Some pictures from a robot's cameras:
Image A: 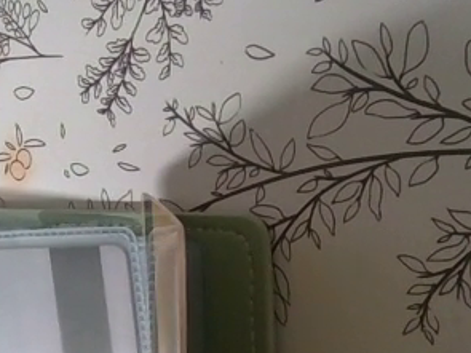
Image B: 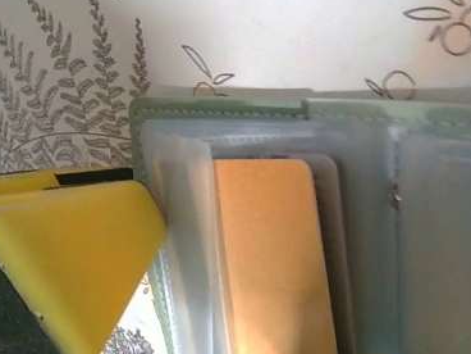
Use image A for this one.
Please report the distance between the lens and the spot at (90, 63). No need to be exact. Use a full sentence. The z-distance from the camera to the spot at (90, 63) is 133 millimetres.
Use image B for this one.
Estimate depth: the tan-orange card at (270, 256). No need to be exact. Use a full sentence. In camera coordinates, the tan-orange card at (270, 256) has a depth of 100 millimetres.
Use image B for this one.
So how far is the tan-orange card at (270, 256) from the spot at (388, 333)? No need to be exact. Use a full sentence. The distance from the tan-orange card at (270, 256) to the spot at (388, 333) is 27 millimetres.
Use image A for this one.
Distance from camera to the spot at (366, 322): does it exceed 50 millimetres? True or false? true
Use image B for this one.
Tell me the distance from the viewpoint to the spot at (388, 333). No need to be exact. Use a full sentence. The scene depth at the spot at (388, 333) is 92 millimetres.
